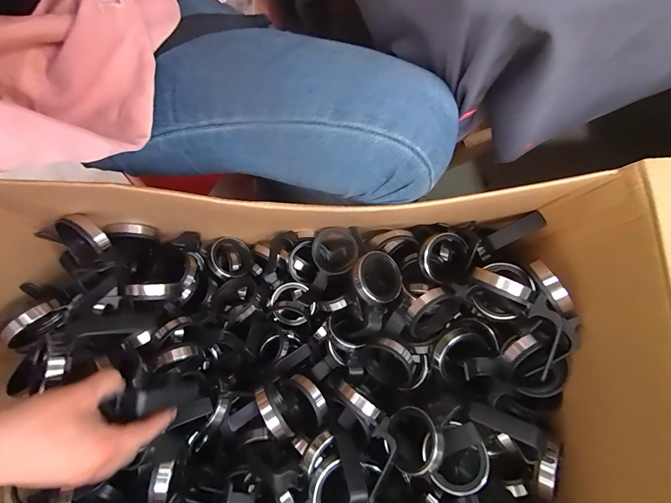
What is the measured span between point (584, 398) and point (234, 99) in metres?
0.46

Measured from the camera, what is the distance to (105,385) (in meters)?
0.29

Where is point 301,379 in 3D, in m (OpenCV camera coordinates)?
(-0.043, 0.165, 0.422)

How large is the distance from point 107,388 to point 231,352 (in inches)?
8.60

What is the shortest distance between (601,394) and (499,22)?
36.3 centimetres

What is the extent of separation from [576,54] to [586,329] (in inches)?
10.70

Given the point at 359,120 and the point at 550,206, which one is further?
the point at 550,206

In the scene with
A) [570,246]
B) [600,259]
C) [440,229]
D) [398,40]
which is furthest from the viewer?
[440,229]

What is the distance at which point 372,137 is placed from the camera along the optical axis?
0.24 metres

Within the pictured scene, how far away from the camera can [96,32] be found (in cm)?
25.0

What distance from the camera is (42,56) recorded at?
0.24 meters

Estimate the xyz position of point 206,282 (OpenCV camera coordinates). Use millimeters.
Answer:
(-204, 49, 520)

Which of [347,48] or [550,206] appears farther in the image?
[550,206]

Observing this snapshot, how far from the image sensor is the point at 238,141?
28.3 cm

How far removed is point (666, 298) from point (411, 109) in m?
0.25

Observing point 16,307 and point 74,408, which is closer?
point 74,408

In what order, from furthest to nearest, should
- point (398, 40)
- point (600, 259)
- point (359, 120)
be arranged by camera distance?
point (600, 259), point (398, 40), point (359, 120)

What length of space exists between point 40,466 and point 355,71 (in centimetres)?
37.9

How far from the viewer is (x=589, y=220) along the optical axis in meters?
0.34

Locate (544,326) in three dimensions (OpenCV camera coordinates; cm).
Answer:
(23.6, 8.5, 37.1)

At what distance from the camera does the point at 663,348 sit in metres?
0.27

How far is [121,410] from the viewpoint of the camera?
320mm

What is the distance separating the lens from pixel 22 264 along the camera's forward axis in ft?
1.35
